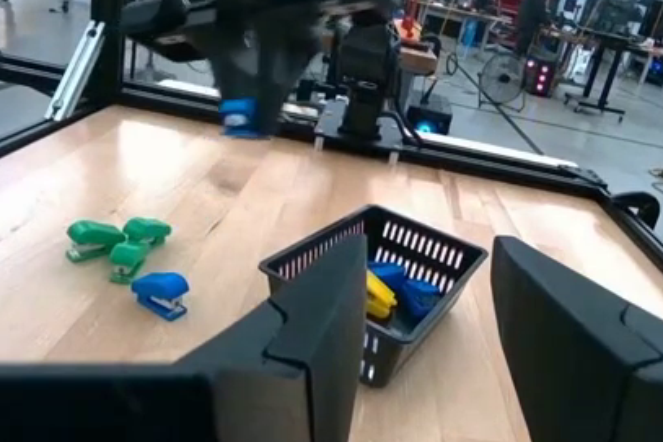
how far the black slatted basket @ (x=440, y=260) from gripper fingers
[A] 689 millimeters [B] 335 millimeters
B
